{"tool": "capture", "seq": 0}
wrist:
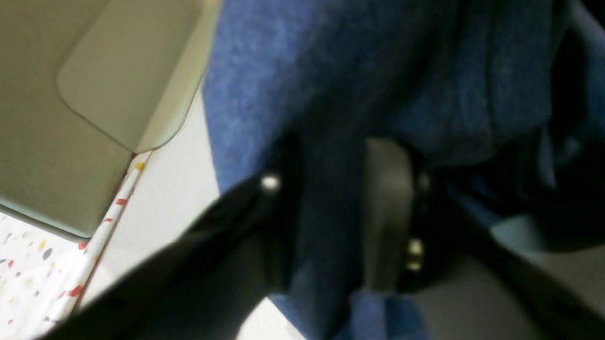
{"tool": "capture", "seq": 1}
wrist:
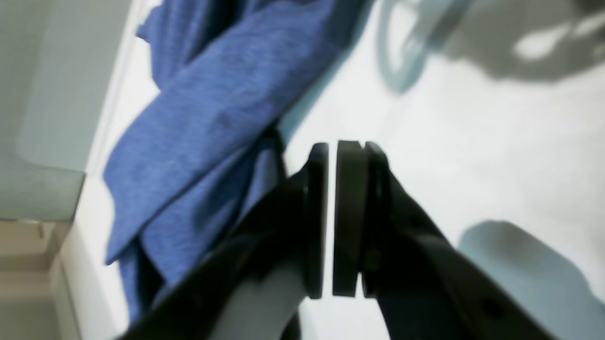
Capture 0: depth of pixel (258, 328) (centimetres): 20.8
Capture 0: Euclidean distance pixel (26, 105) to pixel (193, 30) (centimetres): 22.6
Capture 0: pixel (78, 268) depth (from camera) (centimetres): 34.0
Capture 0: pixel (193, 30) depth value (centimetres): 50.1
